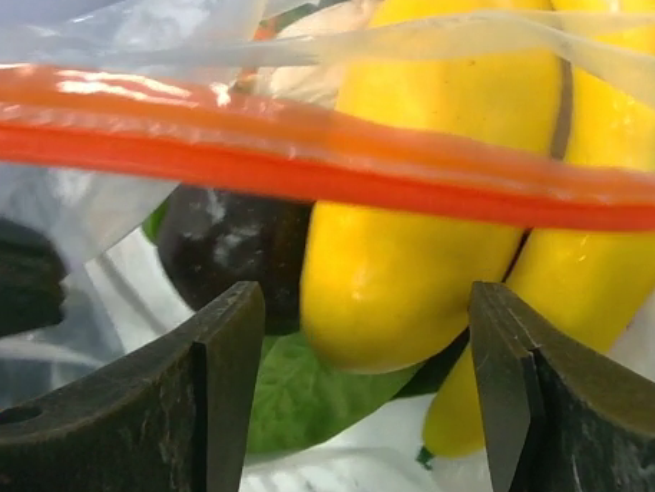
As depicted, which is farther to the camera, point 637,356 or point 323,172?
point 637,356

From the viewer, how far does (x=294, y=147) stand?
0.074 metres

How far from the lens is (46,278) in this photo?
4.29 inches

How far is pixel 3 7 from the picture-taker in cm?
53.6

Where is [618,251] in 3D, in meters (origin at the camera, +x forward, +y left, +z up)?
(0.139, -0.068, -0.001)

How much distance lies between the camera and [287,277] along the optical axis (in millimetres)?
177

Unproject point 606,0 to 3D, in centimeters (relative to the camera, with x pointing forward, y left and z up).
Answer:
(13.8, -6.6, 5.8)

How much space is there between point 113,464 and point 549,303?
106mm

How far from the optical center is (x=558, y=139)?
14.7cm

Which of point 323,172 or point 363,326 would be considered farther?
point 363,326

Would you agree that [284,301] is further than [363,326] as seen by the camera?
Yes

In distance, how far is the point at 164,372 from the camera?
9.3cm

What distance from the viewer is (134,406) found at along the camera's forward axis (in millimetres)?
81

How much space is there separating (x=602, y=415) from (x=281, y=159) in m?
0.046

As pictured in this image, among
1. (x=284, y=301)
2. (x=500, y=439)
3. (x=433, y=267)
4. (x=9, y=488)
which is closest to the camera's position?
(x=9, y=488)

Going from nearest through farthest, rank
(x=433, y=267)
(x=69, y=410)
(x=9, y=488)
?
1. (x=9, y=488)
2. (x=69, y=410)
3. (x=433, y=267)

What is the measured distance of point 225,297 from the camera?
0.445 ft

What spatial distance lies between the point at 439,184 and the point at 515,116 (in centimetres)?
7.6

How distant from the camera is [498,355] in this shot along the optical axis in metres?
0.114

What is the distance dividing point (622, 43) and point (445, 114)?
0.045 meters

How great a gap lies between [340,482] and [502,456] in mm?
180

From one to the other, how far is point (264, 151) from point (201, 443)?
55mm

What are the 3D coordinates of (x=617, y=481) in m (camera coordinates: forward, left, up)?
(0.057, -0.028, -0.022)
